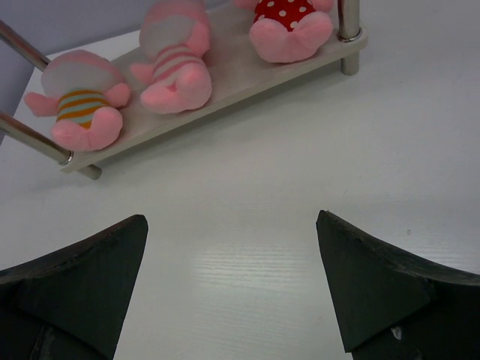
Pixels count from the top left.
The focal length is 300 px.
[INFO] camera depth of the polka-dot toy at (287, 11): 13.5 inches
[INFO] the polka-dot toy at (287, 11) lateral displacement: 2.4 inches to the right
